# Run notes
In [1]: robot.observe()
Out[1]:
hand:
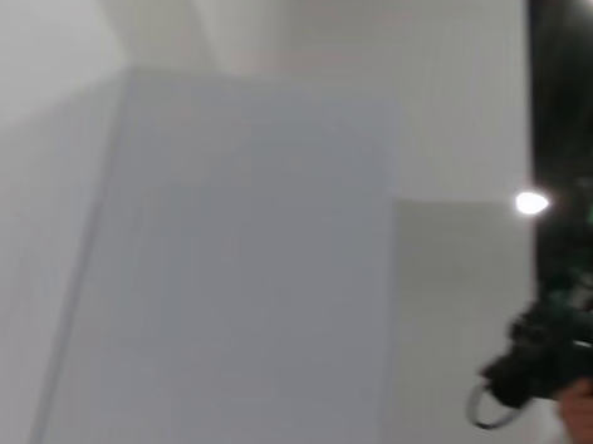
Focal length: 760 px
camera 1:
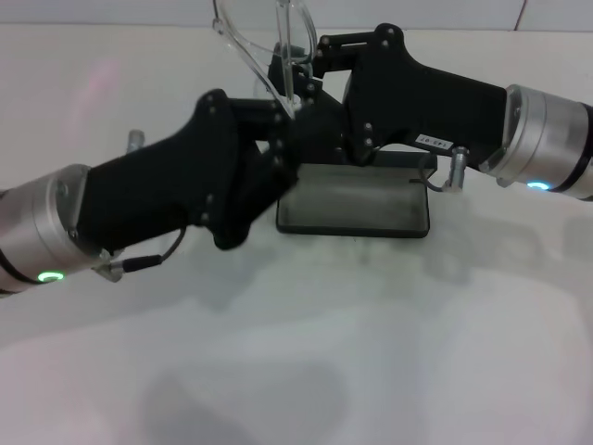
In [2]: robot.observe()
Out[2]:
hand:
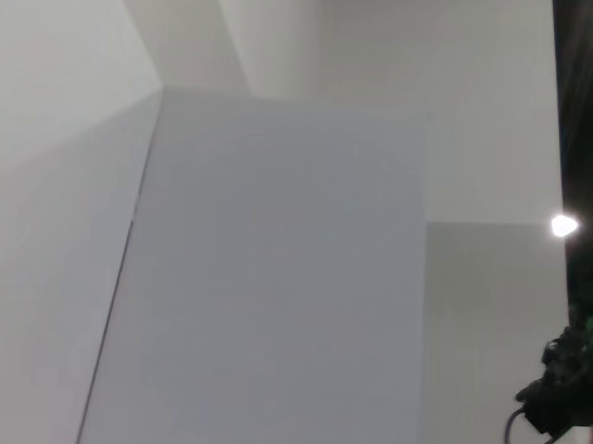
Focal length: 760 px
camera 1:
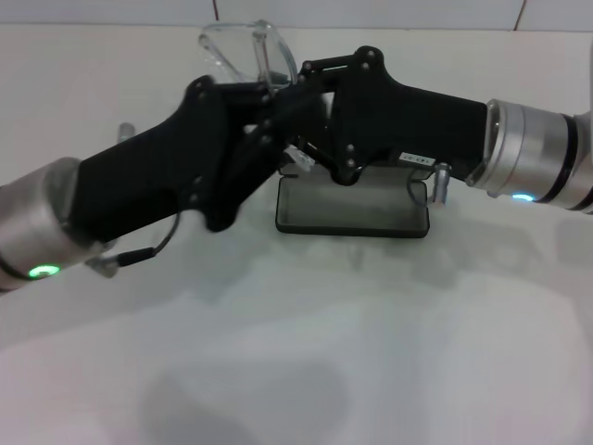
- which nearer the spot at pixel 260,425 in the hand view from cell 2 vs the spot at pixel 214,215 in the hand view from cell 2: The spot at pixel 260,425 in the hand view from cell 2.
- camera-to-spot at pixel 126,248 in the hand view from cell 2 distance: 0.98 metres.
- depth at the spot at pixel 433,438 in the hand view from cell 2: 1.73 metres.
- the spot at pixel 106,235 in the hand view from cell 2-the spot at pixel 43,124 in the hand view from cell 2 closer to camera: The spot at pixel 43,124 in the hand view from cell 2.
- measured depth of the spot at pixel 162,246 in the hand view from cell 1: 0.96 metres.
